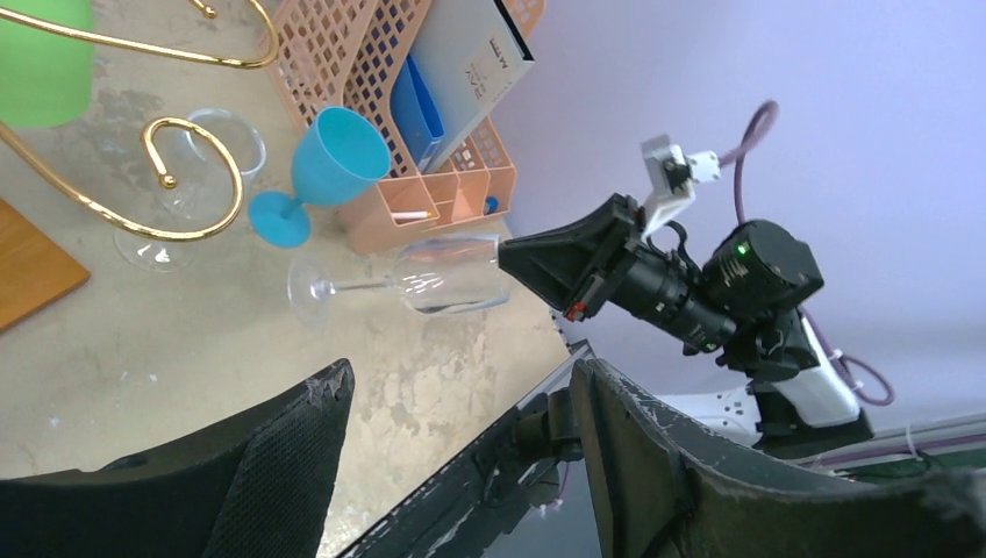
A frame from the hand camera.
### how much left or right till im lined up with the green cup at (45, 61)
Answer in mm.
239 mm to the left, approximately.

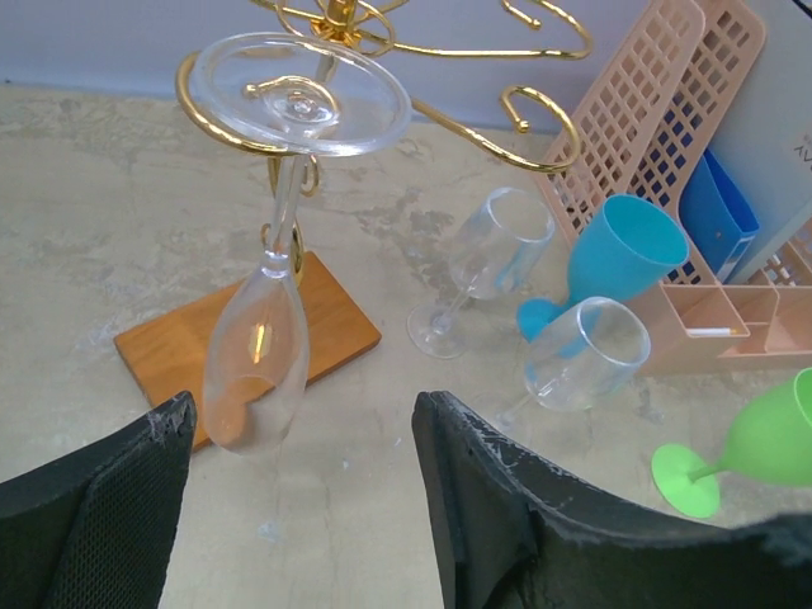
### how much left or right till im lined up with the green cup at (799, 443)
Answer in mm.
347 mm to the right, approximately.

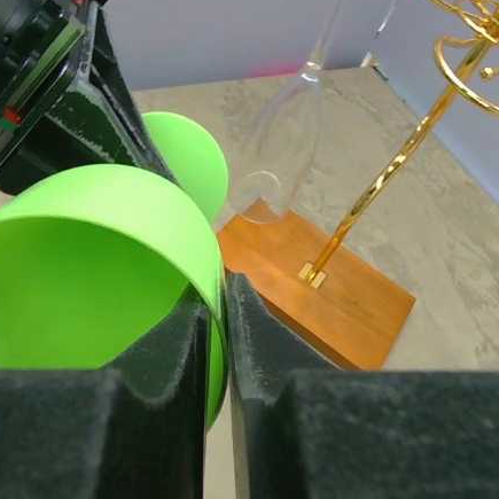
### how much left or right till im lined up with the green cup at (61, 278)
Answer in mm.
51 mm to the left, approximately.

